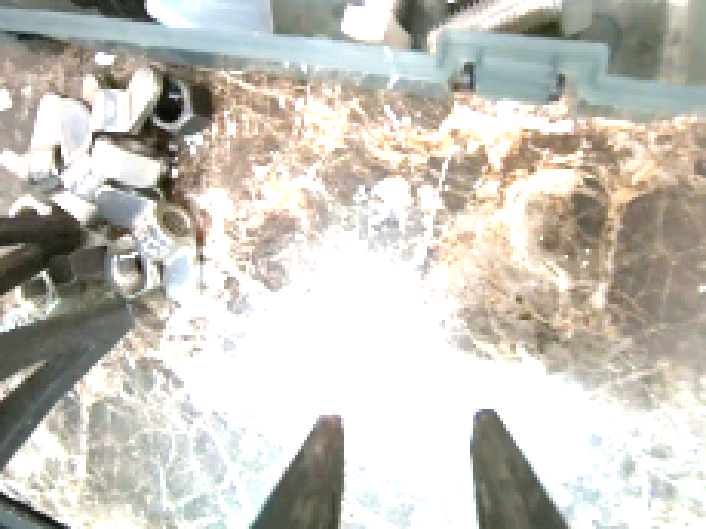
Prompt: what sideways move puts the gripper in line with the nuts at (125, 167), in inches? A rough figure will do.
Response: 4 inches left.

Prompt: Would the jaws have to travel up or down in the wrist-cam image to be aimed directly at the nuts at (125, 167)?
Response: Up.

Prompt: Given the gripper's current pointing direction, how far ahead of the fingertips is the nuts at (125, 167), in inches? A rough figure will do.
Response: Around 3 inches.

